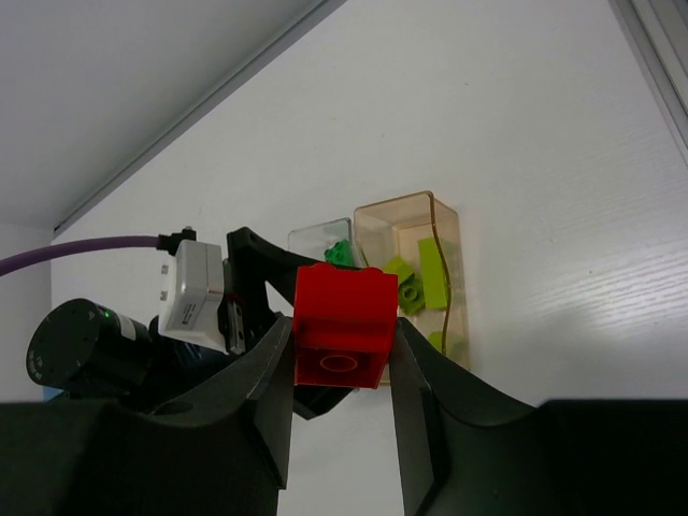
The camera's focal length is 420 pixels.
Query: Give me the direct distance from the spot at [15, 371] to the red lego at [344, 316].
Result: approximately 110.6 cm
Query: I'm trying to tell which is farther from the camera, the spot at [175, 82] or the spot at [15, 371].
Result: the spot at [15, 371]
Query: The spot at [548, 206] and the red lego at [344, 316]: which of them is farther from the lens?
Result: the spot at [548, 206]
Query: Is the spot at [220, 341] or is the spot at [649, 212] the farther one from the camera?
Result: the spot at [649, 212]
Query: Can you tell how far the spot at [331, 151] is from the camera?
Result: approximately 50.4 cm
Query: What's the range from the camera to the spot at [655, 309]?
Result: approximately 30.7 cm
